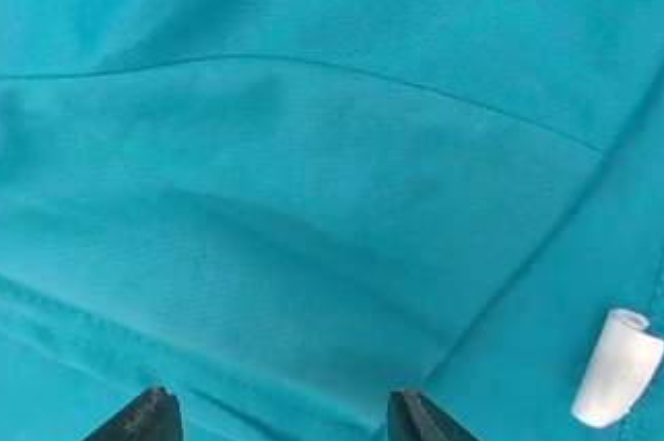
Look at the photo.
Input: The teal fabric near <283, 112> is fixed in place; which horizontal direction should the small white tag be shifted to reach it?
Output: left
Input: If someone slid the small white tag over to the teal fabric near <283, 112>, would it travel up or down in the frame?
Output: up
